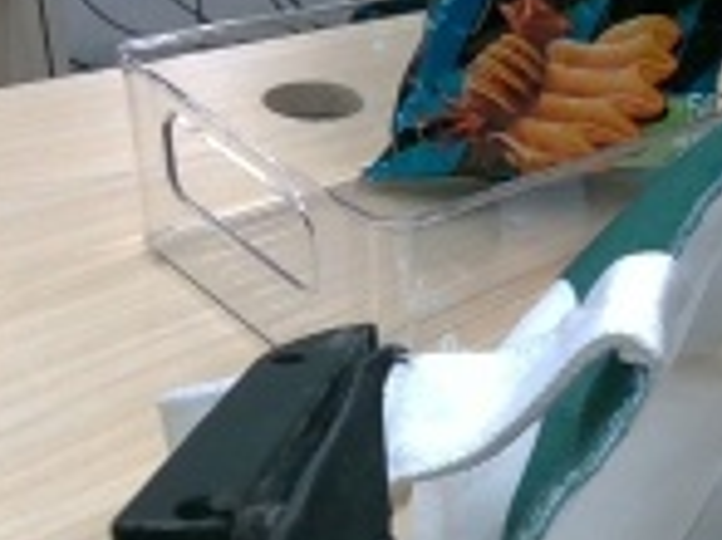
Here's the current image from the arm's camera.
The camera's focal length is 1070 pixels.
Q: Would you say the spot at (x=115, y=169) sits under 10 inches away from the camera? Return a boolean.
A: False
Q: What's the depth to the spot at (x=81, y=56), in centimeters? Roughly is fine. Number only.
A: 219
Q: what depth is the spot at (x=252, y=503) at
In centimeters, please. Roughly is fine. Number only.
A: 7
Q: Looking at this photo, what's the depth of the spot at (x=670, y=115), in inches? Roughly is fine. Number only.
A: 17
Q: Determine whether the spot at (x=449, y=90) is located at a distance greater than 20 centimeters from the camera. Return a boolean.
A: True
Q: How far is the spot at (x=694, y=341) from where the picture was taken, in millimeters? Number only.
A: 303
